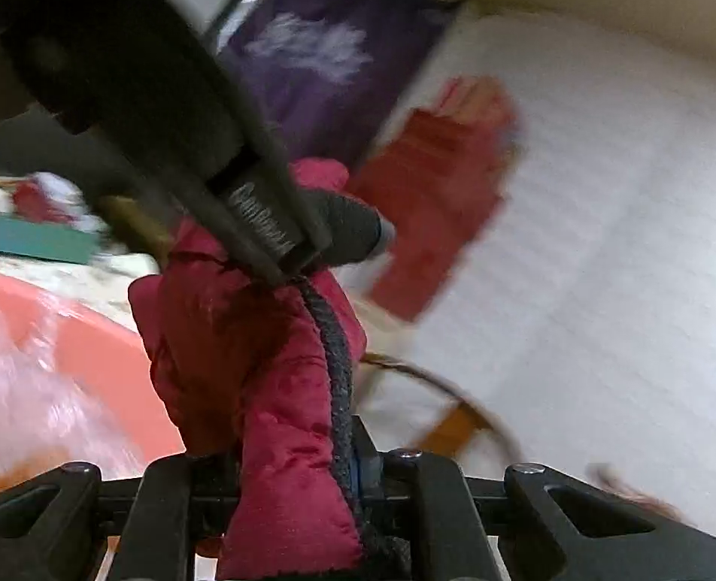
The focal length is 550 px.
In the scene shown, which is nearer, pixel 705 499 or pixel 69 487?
pixel 69 487

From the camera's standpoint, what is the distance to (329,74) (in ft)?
5.732

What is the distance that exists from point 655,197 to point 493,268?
542 millimetres

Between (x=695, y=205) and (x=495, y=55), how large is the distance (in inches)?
36.70

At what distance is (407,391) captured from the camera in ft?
5.427

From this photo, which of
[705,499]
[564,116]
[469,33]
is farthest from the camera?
[469,33]

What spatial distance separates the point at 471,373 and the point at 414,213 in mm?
491

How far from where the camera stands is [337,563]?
0.239ft

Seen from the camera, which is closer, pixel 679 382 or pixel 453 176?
pixel 679 382

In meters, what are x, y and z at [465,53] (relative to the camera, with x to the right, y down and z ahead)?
(0.420, -0.894, 1.984)

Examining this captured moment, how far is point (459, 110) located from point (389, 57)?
484 millimetres

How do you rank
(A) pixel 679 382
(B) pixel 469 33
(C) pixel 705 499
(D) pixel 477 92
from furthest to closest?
(B) pixel 469 33, (D) pixel 477 92, (A) pixel 679 382, (C) pixel 705 499

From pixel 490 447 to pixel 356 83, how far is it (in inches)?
48.72

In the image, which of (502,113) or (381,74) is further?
(381,74)

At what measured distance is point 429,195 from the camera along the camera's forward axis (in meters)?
1.515

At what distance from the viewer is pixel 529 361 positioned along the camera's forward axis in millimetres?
1515

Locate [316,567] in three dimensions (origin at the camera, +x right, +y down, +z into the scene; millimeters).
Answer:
(-5, 39, 72)

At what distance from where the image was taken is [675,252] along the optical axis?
1.350 meters

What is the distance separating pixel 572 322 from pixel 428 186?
1.787 feet

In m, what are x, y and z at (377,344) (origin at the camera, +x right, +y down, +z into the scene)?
(0.055, 0.153, 1.600)

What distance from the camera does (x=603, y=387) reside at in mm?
1356

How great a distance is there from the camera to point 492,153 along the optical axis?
5.256ft

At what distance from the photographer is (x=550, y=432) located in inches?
55.10
